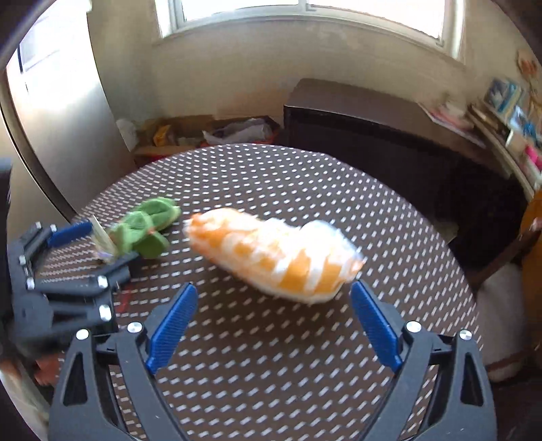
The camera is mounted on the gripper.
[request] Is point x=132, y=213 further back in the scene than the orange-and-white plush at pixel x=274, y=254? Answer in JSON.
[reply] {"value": true}
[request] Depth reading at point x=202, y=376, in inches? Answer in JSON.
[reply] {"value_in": 4.8}
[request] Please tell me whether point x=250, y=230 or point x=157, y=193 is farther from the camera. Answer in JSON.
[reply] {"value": "point x=157, y=193"}
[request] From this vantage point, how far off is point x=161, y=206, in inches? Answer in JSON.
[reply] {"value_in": 7.6}
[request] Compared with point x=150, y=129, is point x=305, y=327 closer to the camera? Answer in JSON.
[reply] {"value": true}
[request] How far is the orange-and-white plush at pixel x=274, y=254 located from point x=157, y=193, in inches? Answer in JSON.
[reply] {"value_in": 7.4}
